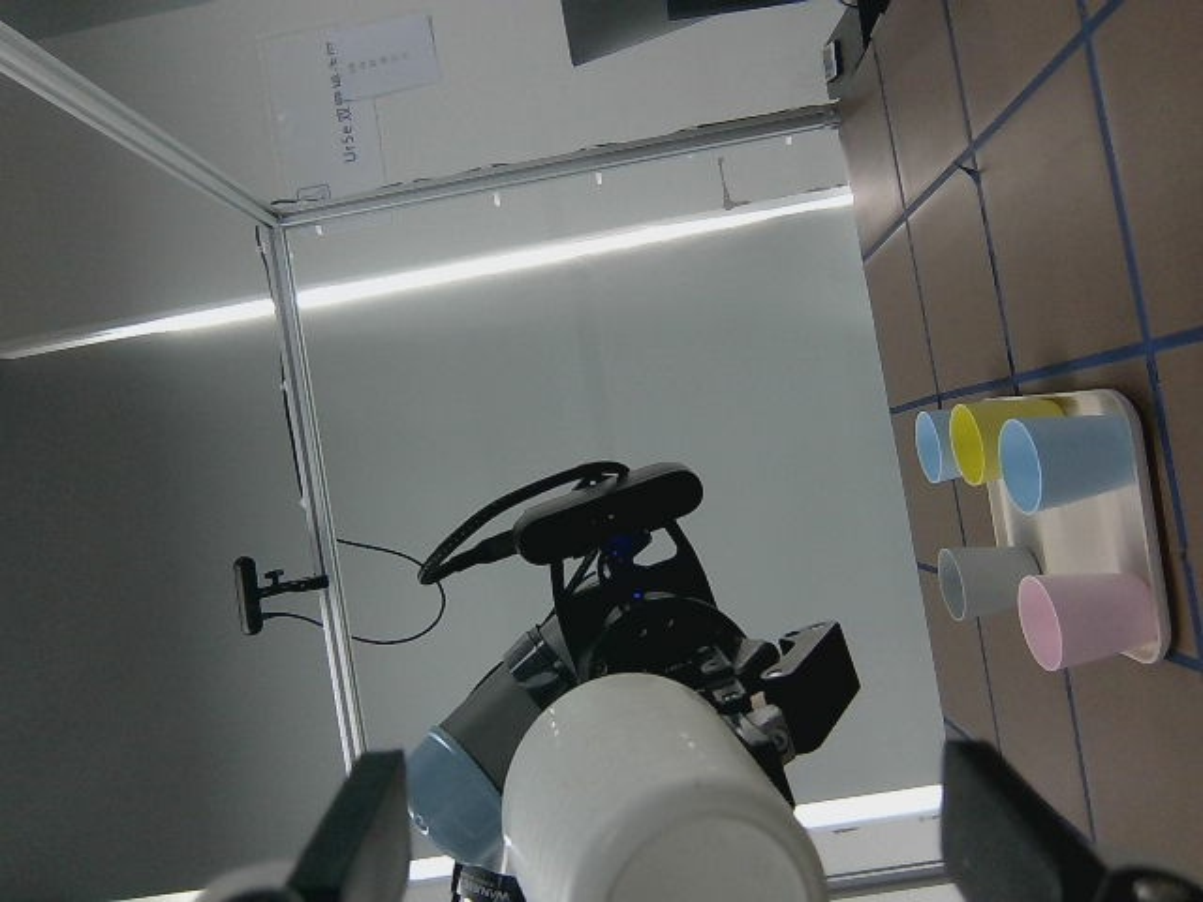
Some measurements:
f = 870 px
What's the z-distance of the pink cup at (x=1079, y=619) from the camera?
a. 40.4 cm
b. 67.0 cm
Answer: b
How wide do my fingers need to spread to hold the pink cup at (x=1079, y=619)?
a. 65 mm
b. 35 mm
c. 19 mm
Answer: a
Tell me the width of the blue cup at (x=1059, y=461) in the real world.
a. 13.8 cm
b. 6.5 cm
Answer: b
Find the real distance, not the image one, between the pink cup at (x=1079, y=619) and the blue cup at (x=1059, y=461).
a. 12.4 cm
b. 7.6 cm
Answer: a
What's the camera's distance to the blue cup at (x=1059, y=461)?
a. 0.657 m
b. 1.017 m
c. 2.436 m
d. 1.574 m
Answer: a
